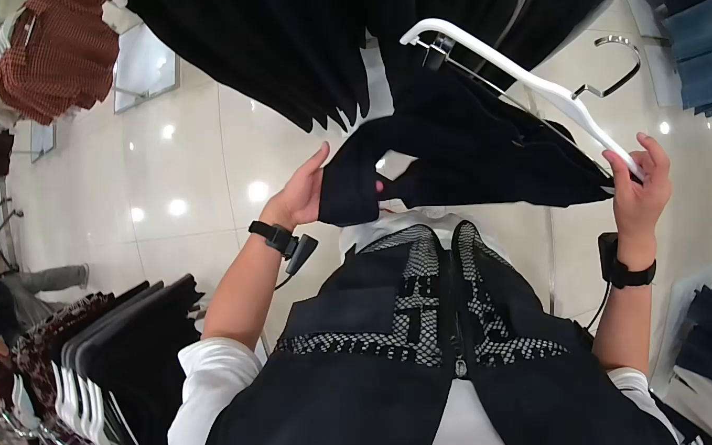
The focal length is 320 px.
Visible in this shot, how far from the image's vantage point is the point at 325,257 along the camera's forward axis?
0.801 m

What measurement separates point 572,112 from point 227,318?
0.479 m

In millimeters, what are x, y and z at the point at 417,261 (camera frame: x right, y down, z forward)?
(75, 49, 393)

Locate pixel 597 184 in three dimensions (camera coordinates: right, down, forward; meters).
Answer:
(0.327, -0.044, 0.347)

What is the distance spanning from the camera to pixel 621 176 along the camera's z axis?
262 mm

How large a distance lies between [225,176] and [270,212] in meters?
1.212

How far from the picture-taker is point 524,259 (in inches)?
59.84

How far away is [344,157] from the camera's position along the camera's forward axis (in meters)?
0.525

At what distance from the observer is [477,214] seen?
4.920 feet

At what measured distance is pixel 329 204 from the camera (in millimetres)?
527

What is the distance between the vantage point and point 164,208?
1.714 m

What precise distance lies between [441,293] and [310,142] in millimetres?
1250

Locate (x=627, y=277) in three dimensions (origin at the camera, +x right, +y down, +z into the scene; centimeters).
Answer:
(33.4, 8.1, 29.2)

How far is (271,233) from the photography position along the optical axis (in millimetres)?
477

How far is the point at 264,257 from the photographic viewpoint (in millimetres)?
463

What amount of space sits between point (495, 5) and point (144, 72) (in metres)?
1.942
